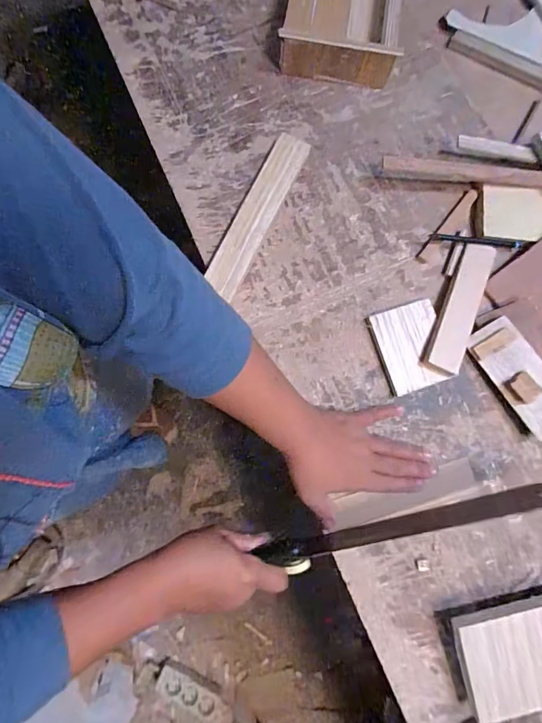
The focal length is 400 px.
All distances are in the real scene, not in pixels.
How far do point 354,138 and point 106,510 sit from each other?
111.1 centimetres

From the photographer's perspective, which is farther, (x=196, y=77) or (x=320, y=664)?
(x=320, y=664)

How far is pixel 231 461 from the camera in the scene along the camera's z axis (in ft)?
3.885

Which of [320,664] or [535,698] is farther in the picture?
[320,664]

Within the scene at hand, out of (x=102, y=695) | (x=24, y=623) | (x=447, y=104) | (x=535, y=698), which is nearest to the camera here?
(x=24, y=623)

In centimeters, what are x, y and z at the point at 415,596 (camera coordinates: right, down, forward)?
(15.0, 23.5, 45.4)

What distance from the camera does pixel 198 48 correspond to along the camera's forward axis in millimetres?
499

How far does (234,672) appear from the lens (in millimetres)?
1109

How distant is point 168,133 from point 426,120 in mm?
341

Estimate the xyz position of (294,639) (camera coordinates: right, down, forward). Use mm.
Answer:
(59, 682, 1126)

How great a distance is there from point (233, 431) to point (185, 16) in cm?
95.1

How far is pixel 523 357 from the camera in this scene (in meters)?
0.440

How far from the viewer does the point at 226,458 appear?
1187mm

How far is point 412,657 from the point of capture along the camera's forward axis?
0.450m

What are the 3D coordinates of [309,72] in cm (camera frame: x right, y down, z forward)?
(5.1, -38.5, 48.4)

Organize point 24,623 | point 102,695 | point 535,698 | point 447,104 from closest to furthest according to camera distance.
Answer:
point 24,623 → point 535,698 → point 447,104 → point 102,695

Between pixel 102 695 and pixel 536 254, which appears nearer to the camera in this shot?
pixel 536 254

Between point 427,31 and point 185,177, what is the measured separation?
0.382 m

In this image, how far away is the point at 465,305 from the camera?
1.518 feet

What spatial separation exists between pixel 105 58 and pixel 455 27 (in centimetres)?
47.9

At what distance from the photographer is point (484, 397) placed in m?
0.468

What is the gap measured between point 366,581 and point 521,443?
0.740 feet

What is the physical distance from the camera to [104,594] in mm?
377
